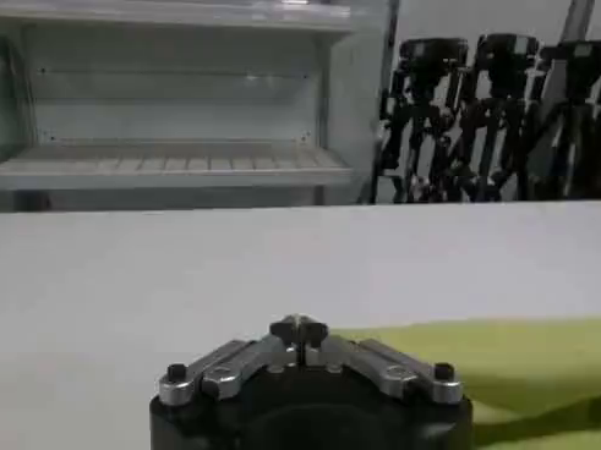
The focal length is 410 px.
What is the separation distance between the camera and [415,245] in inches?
18.85

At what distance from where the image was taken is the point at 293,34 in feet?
4.024

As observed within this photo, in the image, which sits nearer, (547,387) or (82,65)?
(547,387)

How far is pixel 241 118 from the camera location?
50.46 inches

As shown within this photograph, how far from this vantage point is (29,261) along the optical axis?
382 millimetres

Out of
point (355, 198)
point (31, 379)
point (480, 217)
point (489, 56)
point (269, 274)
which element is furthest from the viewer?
point (489, 56)

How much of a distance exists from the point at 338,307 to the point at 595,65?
1.363 meters

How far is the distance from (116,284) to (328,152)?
0.954 m

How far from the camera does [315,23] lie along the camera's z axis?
91.6cm

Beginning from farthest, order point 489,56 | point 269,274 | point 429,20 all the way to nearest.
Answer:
point 429,20, point 489,56, point 269,274

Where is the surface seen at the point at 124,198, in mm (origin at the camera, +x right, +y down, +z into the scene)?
(-564, -84, 1254)

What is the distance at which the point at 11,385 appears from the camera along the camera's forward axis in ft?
0.776

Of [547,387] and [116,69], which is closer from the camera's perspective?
[547,387]

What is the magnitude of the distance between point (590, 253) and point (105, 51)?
4.045 feet

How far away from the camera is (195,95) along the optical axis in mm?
1228

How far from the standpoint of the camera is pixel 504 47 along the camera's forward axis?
46.66 inches

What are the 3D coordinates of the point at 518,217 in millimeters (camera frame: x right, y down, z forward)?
(306, -11, 590)

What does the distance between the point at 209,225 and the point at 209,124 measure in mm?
853

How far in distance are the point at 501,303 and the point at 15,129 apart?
1.296m

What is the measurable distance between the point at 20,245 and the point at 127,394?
0.907 ft

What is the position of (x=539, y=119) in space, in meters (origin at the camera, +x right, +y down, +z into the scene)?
(0.804, -0.358, 1.421)

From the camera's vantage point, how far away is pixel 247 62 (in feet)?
4.038

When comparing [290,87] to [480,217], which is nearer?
[480,217]
